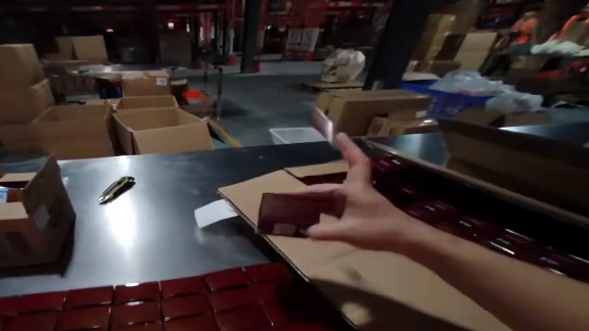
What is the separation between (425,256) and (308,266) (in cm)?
20.3

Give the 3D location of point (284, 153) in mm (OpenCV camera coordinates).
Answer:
(-39, -54, 1212)

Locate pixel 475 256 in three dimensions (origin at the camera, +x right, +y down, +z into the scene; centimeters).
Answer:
(14.3, 10.1, 30.0)

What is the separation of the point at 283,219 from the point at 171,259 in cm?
31.1

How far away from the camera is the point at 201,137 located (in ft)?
7.272

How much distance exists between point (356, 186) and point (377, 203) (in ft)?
0.089

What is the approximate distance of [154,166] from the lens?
0.957 m

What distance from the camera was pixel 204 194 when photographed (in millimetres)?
818

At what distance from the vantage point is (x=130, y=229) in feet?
1.998

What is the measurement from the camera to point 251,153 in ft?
3.762

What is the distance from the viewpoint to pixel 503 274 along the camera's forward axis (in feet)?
0.939

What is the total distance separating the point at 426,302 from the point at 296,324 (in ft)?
0.507

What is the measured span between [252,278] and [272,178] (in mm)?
354

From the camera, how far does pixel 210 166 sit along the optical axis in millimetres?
1007

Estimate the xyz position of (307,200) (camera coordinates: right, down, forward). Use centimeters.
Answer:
(1.4, 4.7, 35.2)

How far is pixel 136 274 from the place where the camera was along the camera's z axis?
1.525 feet

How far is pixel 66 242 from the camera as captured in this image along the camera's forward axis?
52.2 centimetres
